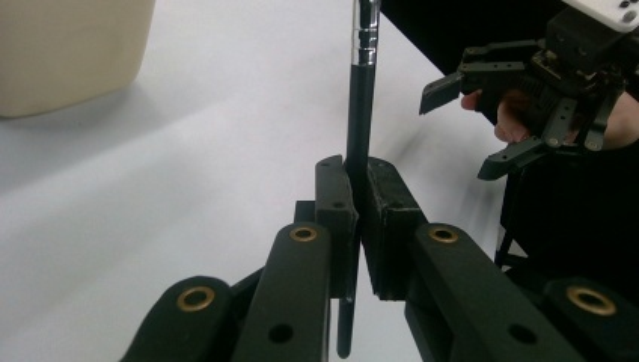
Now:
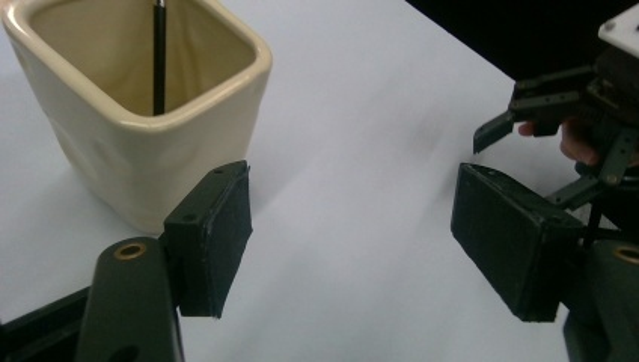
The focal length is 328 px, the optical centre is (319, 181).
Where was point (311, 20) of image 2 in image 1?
out of view
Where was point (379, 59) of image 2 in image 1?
[325, 27]
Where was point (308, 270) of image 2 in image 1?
[205, 204]
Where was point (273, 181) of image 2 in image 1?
[181, 104]
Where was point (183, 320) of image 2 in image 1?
[7, 230]
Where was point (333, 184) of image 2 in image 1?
[254, 124]
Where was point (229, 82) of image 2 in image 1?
out of view
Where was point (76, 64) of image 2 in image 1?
out of view
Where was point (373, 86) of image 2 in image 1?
[315, 48]
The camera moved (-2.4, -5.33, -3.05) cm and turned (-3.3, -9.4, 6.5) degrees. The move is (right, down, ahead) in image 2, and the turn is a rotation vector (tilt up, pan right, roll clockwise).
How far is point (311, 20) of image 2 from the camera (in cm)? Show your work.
Same point in image 1: out of view, so can't triangulate
Depth by eye ≈ 37.0 cm
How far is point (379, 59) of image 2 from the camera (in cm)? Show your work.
Same point in image 1: (325, 27)
Lens distortion: small
With the camera's turn undone = (325, 27) rotated by (3.3, 9.4, -6.5) degrees = (361, -2)
Parallax in y = -2 - 59 = -61 px
Pixels from centre = -2 - 181 = -183 px
Depth = (focal length * move down - pixels from centre * move ahead) / parallax = (328 * (-5.33) - (-183) * (-3.05)) / (-61) = (-1748.24 - 558.15) / (-61) = -2306.39 / (-61) = 37.8 cm
